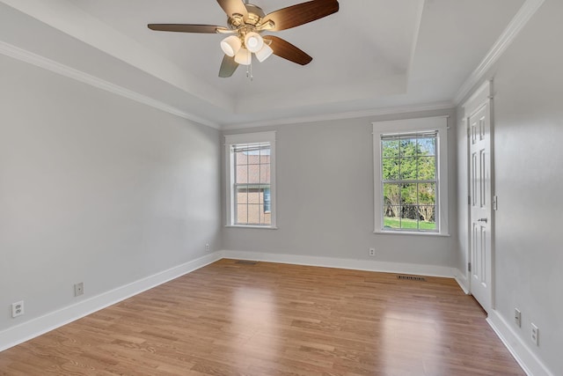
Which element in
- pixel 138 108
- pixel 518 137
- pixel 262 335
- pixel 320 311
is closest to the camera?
pixel 518 137

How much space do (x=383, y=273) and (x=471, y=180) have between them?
179 centimetres

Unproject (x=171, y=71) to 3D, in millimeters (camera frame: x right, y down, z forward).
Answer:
(-1268, -1344, 3281)

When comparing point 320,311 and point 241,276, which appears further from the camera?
point 241,276

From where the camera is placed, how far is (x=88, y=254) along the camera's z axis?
3.00 m

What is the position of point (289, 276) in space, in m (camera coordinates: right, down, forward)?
(0.12, 1.29, 4.12)

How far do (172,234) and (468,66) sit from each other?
4173 millimetres

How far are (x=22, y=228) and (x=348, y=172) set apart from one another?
3938 millimetres

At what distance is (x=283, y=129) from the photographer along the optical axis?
489 cm

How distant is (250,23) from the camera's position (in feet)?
6.29

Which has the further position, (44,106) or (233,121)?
(233,121)

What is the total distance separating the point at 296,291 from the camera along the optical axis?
354 centimetres

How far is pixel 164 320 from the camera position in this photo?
9.20 ft

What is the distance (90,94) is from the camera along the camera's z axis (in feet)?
9.95

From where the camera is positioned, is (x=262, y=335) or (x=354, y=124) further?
(x=354, y=124)

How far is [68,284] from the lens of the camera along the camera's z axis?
2.80m

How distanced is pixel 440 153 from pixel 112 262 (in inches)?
178

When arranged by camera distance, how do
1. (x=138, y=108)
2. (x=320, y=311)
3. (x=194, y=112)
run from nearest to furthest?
(x=320, y=311), (x=138, y=108), (x=194, y=112)

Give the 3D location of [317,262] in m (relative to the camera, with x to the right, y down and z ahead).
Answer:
(0.59, 1.23, 4.68)

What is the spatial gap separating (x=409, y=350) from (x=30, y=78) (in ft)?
13.0

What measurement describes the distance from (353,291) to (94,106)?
3.66 metres

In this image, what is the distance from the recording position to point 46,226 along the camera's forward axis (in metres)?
2.63

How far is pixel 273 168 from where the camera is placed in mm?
4949
